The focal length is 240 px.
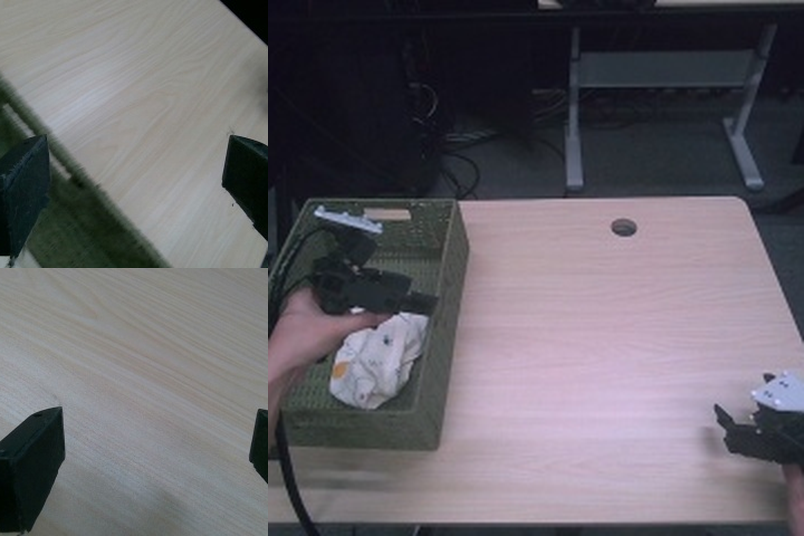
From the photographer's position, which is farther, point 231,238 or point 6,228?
point 231,238

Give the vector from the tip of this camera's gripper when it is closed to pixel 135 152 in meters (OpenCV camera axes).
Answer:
(0.000, 0.016, 0.199)

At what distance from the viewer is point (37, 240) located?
0.226 metres

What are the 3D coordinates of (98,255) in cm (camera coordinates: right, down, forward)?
(-3.6, 12.3, 24.3)

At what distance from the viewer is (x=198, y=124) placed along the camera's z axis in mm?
379

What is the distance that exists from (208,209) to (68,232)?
0.183 metres

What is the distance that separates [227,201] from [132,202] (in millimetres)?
142

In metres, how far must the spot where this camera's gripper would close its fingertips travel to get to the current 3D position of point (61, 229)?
0.170

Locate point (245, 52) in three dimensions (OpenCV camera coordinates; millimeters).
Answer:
(229, -168, 519)

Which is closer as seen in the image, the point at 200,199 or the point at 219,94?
the point at 200,199

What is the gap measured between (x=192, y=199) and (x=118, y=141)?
12.2 centimetres

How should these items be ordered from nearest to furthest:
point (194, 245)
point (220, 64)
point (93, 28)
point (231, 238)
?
point (194, 245), point (231, 238), point (93, 28), point (220, 64)

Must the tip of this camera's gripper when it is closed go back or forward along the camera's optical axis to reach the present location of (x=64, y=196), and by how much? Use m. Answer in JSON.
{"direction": "forward", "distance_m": 0.112}

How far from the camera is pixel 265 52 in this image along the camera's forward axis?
549 millimetres

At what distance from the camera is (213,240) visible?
0.308 metres

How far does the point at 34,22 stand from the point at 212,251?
385 mm

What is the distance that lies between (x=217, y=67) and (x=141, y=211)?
0.312 meters

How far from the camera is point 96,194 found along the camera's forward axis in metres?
0.154

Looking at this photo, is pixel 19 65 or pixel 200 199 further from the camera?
pixel 200 199

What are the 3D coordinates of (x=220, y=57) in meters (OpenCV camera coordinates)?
(0.165, -0.147, 0.478)

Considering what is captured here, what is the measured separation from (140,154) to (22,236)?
24.5cm

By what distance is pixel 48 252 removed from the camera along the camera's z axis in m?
0.225

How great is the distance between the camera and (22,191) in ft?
0.237

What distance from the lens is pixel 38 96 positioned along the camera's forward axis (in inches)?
11.44

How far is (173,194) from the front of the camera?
1.021ft

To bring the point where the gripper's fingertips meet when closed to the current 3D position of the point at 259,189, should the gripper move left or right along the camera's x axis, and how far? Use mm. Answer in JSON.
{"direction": "right", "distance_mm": 40}

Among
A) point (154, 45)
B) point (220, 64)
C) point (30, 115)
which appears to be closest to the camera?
point (30, 115)
